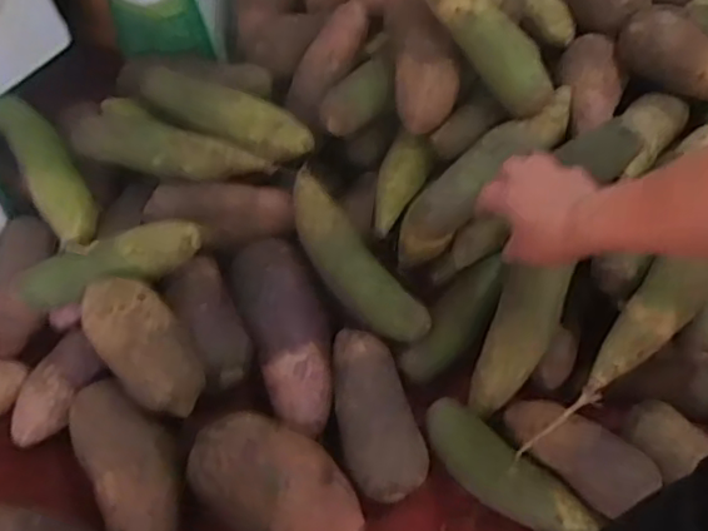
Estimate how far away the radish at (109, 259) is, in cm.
67.7
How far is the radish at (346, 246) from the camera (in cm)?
71.3
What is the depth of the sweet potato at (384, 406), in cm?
66.5
